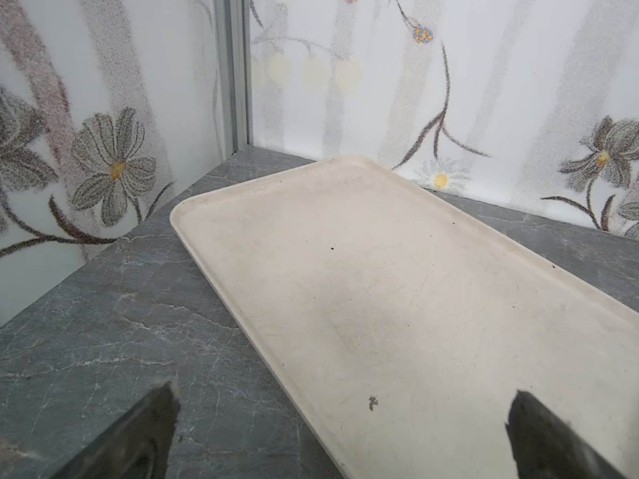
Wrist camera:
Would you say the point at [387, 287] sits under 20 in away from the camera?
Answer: yes
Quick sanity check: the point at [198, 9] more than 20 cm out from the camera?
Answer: yes
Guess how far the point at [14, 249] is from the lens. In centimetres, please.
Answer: 28.0
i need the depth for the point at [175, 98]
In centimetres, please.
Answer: 39.7
